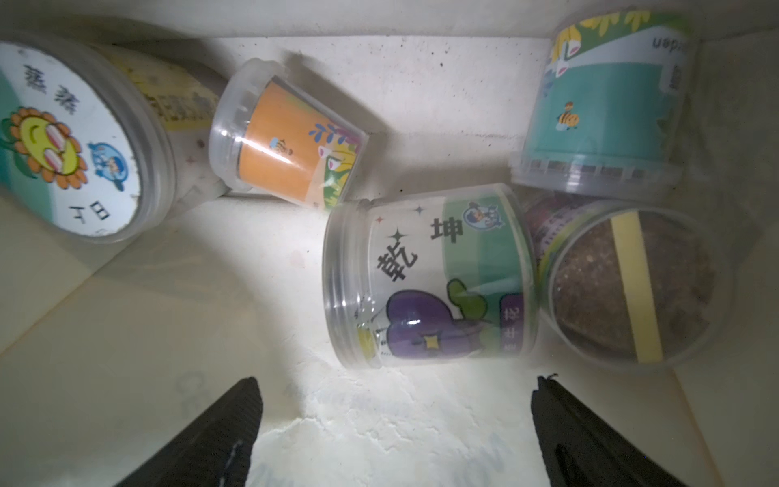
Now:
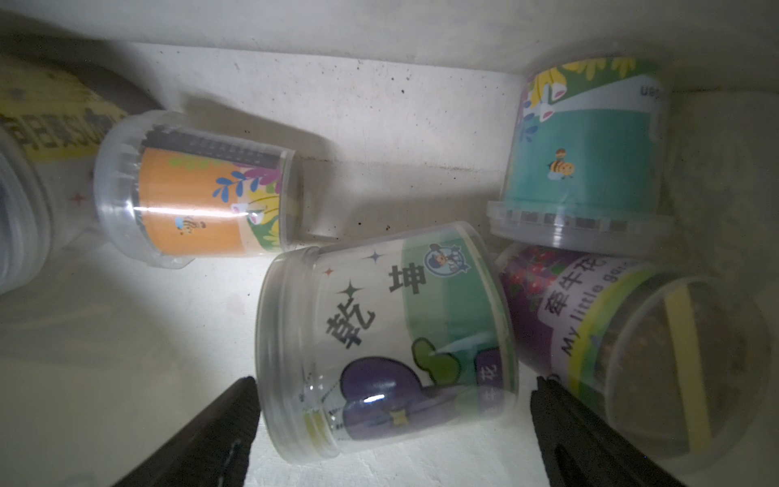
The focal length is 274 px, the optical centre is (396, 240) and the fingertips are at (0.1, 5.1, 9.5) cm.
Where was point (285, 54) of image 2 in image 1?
[340, 38]
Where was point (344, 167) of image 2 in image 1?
[387, 139]
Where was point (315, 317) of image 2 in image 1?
[368, 254]
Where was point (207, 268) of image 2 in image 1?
[275, 228]
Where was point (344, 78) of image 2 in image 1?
[389, 55]
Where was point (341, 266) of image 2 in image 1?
[390, 215]
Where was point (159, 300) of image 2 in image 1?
[238, 255]
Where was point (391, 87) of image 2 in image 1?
[431, 61]
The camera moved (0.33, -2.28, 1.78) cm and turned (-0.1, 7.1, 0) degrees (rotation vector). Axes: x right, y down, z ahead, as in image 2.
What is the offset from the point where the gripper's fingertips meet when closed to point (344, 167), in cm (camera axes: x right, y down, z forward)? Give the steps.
In image 1: (387, 139)
Lens distortion: small
With the camera's turn undone = (387, 139) rotated by (0.1, -7.1, 0) degrees = (353, 137)
Disparity in y = 137 - 167 = -30 px
Pixels from centre = 137 - 240 = -103 px
Depth = (focal length * move down - pixels from centre * move ahead) / disparity = (274 * (-2.28) - (-103) * 1.78) / (-30) = (-624.72 - (-183.34)) / (-30) = -441.38 / (-30) = 14.7 cm
Right of the camera: about -2.8 cm
Down from the camera: about -3.7 cm
From the fingertips = (right, down, depth) - fingertips = (-2.8, -3.7, 14.7) - (0.1, 5.1, 9.5) = (-2.9, -8.8, 5.2) cm
Between the fingers? no
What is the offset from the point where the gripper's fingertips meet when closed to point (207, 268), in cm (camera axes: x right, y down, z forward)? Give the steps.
In image 1: (275, 228)
Lens distortion: small
With the camera's turn undone = (275, 228) rotated by (0.1, -7.1, 0) degrees = (232, 227)
Disparity in y = 227 - 268 = -41 px
Pixels from centre = 227 - 240 = -13 px
Depth = (focal length * move down - pixels from centre * move ahead) / disparity = (274 * (-2.28) - (-13) * 1.78) / (-41) = (-624.72 - (-23.14)) / (-41) = -601.58 / (-41) = 14.7 cm
Right of the camera = (x - centre x) * depth / focal length = (207 - 396) * 14.7 / 274 = -10.1 cm
Down from the camera = (y - centre y) * depth / focal length = (268 - 240) * 14.7 / 274 = 1.5 cm
From the fingertips = (right, down, depth) - fingertips = (-10.1, 1.5, 14.7) - (0.1, 5.1, 9.5) = (-10.2, -3.6, 5.2) cm
Between the fingers? no
